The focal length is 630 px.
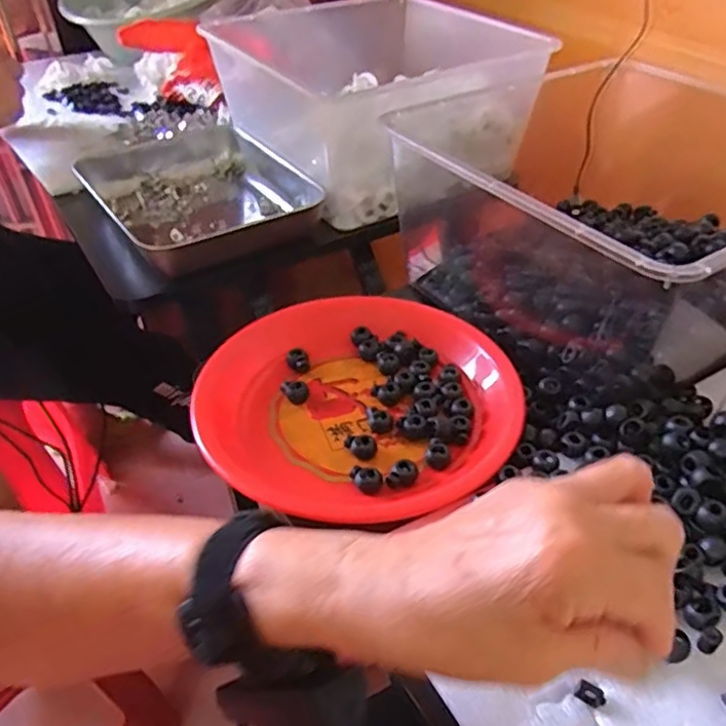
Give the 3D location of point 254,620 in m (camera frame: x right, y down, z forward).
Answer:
(-0.043, 0.103, 0.242)

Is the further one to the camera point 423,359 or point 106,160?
point 106,160

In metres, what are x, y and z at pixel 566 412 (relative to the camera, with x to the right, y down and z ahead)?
(0.143, 0.036, 0.442)

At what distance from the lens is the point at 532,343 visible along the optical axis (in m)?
0.496

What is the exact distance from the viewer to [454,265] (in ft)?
1.894

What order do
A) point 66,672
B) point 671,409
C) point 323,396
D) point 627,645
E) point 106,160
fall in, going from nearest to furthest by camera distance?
point 627,645 < point 66,672 < point 671,409 < point 323,396 < point 106,160

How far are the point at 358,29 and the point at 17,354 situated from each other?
614 millimetres

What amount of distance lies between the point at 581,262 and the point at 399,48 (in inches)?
20.52

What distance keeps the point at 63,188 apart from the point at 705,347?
2.329 feet

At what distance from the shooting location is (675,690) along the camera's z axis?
0.980ft

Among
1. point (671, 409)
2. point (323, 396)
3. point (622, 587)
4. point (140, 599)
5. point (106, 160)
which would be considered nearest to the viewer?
point (622, 587)

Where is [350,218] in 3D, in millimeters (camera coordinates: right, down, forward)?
(-12, -149, 690)

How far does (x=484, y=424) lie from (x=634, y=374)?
0.108 m

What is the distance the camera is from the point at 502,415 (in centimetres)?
44.9

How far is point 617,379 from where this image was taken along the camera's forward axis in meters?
0.435

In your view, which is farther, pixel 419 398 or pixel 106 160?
pixel 106 160

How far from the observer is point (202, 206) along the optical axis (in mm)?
799

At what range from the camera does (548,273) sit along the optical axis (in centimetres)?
54.5

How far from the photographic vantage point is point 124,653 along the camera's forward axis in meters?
0.288

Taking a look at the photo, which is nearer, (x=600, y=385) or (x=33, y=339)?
(x=600, y=385)

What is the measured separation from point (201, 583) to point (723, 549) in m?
0.289

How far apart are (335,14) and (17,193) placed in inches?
32.00

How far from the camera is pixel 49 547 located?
28.8 cm
